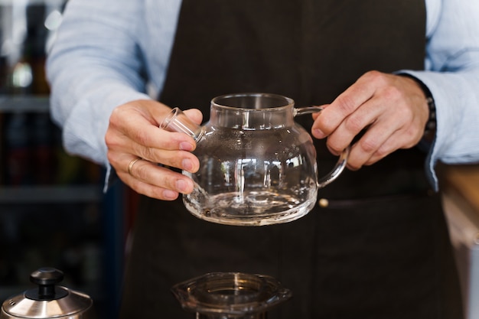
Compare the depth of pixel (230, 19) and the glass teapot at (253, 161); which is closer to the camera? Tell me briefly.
The glass teapot at (253, 161).
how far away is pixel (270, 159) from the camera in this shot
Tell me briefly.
Around 0.992 meters.
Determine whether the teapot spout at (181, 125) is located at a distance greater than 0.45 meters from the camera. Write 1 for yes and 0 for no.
1
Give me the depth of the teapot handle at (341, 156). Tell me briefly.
Somewhere near 1.071 meters.
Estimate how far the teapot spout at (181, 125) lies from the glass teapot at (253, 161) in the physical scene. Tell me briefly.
The distance is about 0.074 meters.
